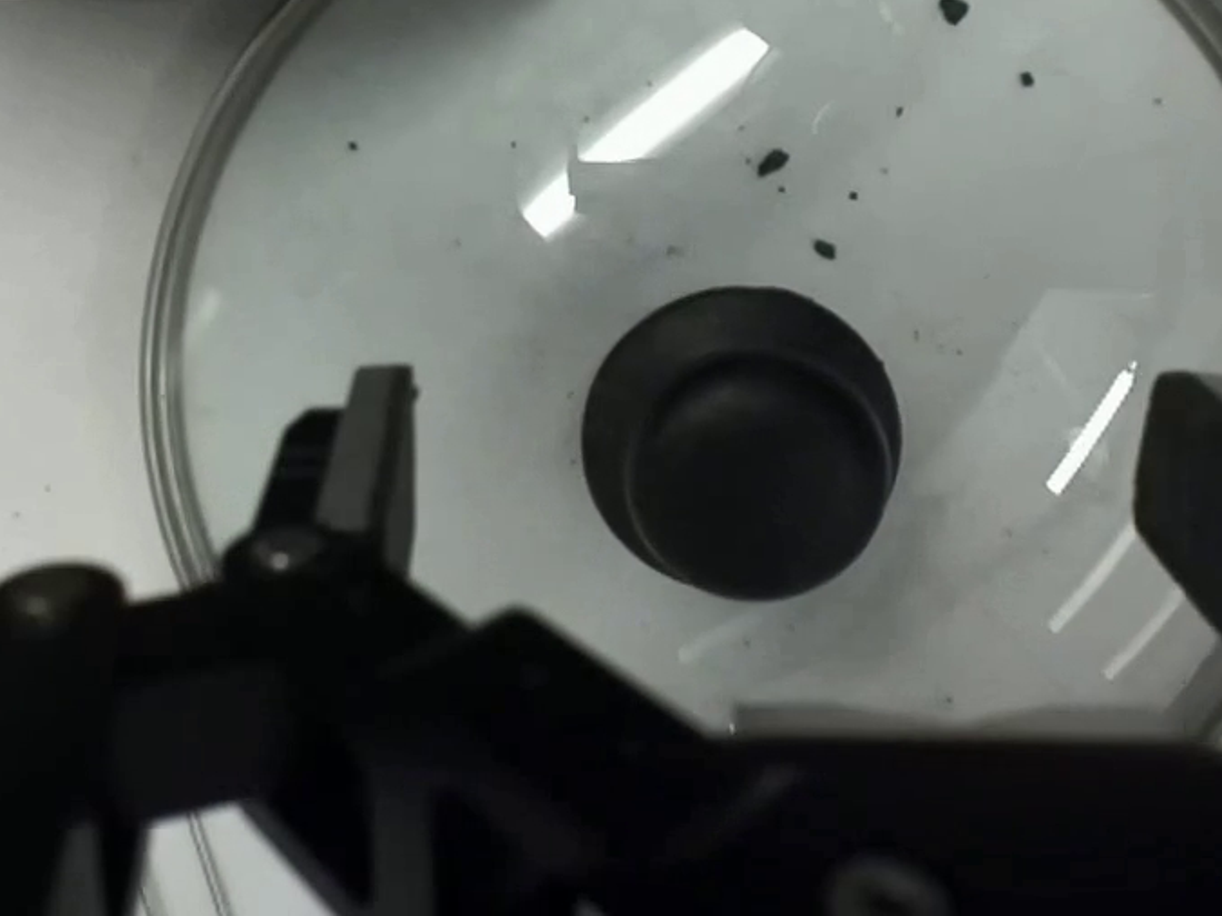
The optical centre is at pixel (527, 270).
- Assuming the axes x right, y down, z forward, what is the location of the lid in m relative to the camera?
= [0.057, -0.025, 0.286]
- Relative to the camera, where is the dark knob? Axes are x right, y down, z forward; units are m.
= [0.046, 0.029, 0.272]
